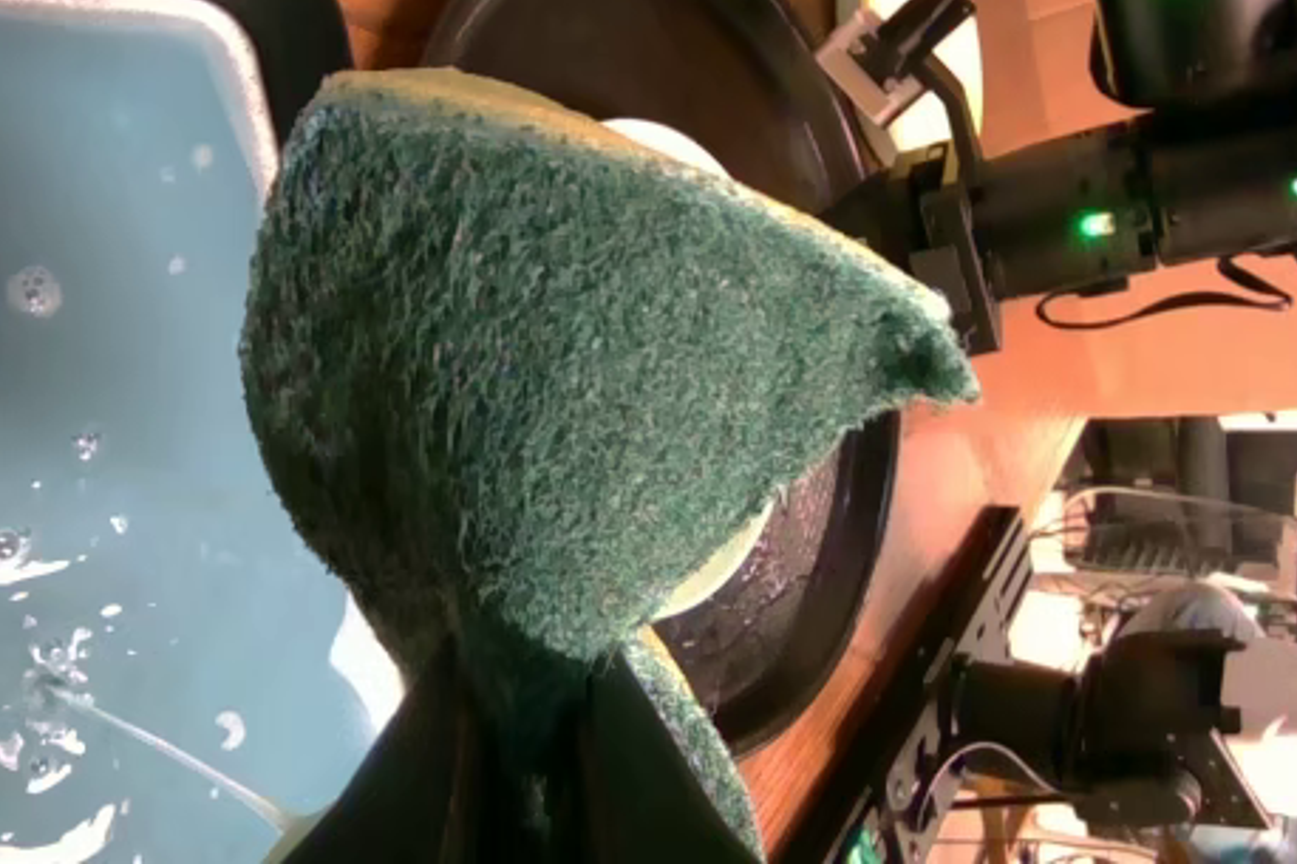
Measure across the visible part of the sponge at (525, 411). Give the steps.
True span ~ 5.5 cm
Opposite edges: (373, 625), (698, 171)
Span in pixels = sqrt((698 - 373)**2 + (625 - 171)**2) = 558 px
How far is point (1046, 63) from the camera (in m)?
0.84
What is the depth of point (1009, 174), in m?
0.34
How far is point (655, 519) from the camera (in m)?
0.08
